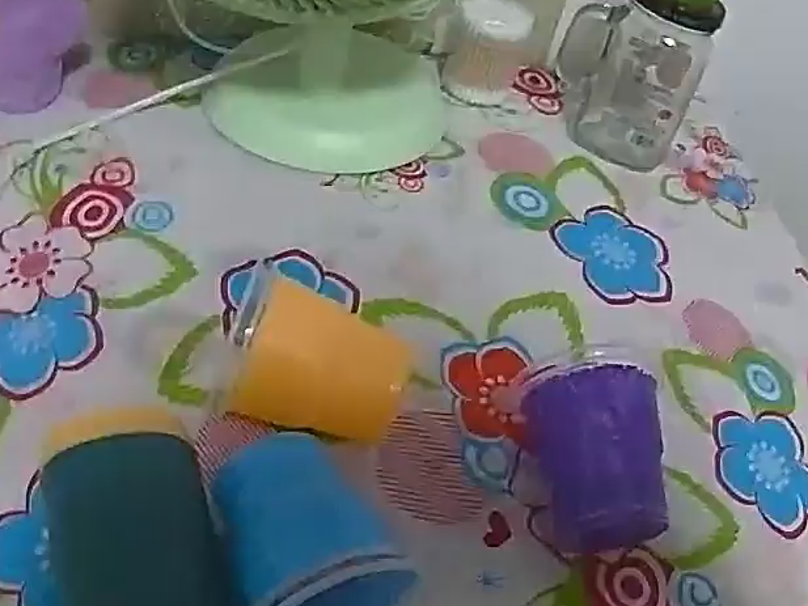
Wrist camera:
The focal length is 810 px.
### If someone named the wrong side of the blue cup near [317, 559] for the purple cup near [593, 423] from the camera's view, which side would the error say: right or left?
Left.

### If this photo were mirrored by mistake, on which side of the purple cup near [593, 423] would the blue cup near [317, 559] appear, left or right?
Right.

